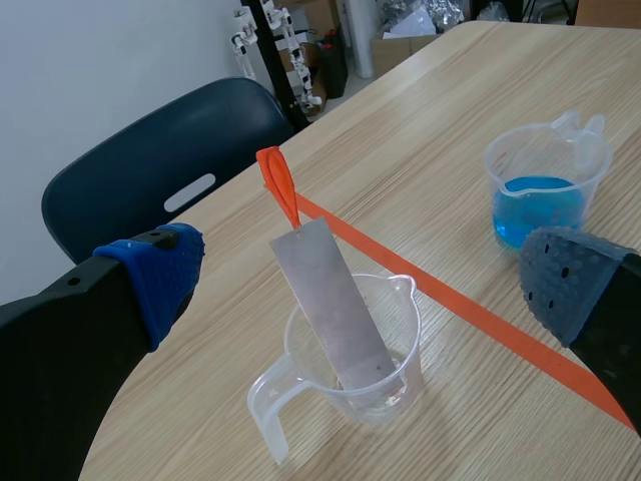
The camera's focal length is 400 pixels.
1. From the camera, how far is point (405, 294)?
about 271 millimetres
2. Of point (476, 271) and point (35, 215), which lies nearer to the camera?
point (476, 271)
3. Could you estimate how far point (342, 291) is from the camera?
about 291 millimetres
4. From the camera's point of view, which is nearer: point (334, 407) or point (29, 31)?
point (334, 407)
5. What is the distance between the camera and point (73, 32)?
about 1150 millimetres
